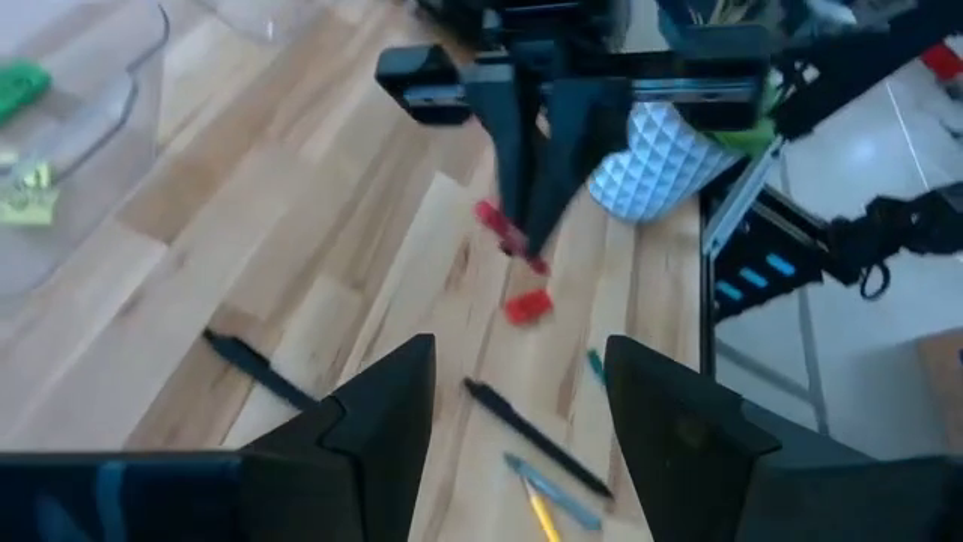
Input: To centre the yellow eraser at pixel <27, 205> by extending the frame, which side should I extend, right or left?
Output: left
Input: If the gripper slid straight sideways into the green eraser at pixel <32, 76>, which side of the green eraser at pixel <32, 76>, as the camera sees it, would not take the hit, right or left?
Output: left
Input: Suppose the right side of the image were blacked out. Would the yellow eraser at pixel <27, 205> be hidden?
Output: no
